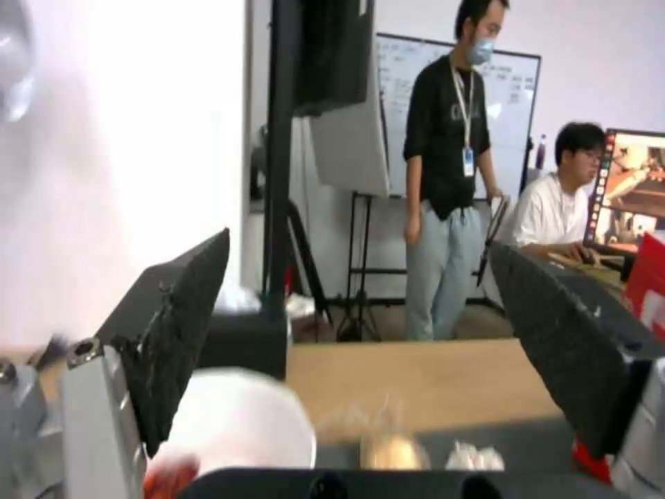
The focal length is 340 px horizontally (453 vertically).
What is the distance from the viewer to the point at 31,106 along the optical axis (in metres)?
0.581

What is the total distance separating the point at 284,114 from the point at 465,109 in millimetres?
1370

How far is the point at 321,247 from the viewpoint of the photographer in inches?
117.03

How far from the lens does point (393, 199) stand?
2948mm

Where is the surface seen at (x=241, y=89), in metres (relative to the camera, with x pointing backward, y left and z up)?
(-0.643, 0.175, 0.229)

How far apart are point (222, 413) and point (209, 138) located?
0.390 m

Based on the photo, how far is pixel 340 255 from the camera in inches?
118.51

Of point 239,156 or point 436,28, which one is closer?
point 239,156

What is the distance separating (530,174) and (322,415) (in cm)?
341.5

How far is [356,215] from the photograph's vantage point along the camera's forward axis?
2.911 m

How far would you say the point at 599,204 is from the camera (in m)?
1.373

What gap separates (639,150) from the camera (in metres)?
1.329

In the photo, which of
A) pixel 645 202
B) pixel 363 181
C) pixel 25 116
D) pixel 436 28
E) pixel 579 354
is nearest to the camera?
pixel 579 354

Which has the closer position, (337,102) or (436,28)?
(337,102)

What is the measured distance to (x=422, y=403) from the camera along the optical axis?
61.2 cm

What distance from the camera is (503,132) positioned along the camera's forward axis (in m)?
3.122

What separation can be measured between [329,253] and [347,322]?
63.8cm

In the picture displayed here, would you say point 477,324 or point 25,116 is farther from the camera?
point 477,324

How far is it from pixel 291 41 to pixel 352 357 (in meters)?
0.554

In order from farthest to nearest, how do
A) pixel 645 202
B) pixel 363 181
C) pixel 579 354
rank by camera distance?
pixel 363 181 → pixel 645 202 → pixel 579 354

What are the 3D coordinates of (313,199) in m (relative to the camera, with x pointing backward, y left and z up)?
(-2.879, 0.165, 0.315)

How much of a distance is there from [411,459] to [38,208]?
715 mm

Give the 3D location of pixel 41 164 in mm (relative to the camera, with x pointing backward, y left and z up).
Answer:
(-599, 524, 113)
